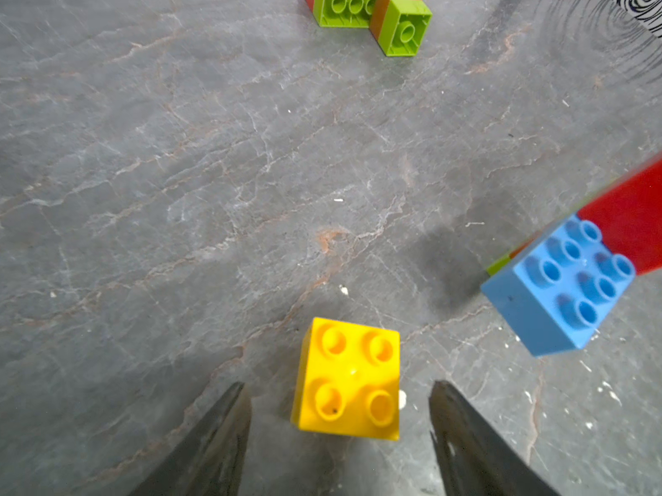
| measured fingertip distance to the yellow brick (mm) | 11 |
